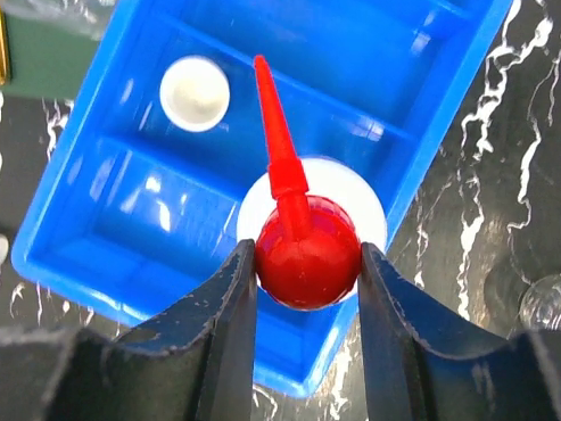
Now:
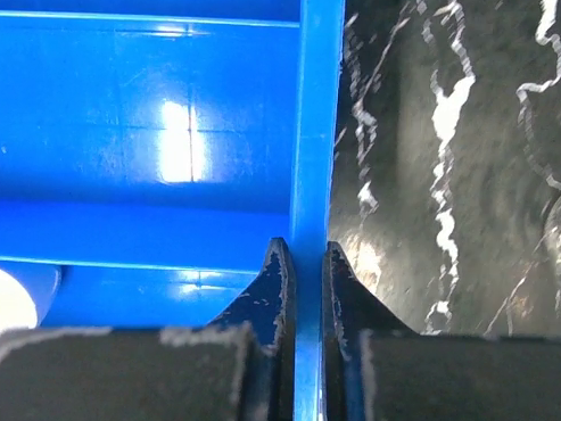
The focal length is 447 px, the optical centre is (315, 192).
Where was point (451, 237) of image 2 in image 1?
[466, 309]
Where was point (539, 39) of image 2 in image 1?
[519, 200]
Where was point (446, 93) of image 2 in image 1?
[468, 224]
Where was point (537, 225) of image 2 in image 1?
[515, 306]
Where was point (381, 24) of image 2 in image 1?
[436, 185]
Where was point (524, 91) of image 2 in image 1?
[510, 227]
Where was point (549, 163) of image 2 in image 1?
[522, 268]
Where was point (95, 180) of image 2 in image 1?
hidden
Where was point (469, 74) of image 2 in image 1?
[481, 216]
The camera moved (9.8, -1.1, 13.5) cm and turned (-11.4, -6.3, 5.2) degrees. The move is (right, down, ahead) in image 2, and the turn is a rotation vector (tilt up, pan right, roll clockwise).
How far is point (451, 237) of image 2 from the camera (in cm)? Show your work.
Match in image 1: (466, 309)
Lens distortion: small
Without the rotation = (466, 309) rotated by (11.4, 6.3, -5.2) degrees = (524, 204)
Disparity in x = 524 - 451 = 73 px
Pixels from centre = 524 - 315 = 209 px
Depth = (focal length * move right - pixels from centre * move ahead) / disparity = (447 * 9.8 - 209 * 13.5) / 73 = (4380.6 - 2821.5) / 73 = 1559.1 / 73 = 21.4 cm
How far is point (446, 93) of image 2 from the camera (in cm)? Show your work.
Match in image 1: (468, 224)
Lens distortion: small
Without the rotation = (468, 224) rotated by (11.4, 6.3, -5.2) degrees = (525, 117)
Disparity in x = 525 - 446 = 79 px
Pixels from centre = 525 - 315 = 210 px
Depth = (focal length * move right - pixels from centre * move ahead) / disparity = (447 * 9.8 - 210 * 13.5) / 79 = (4380.6 - 2835) / 79 = 1545.6 / 79 = 19.6 cm
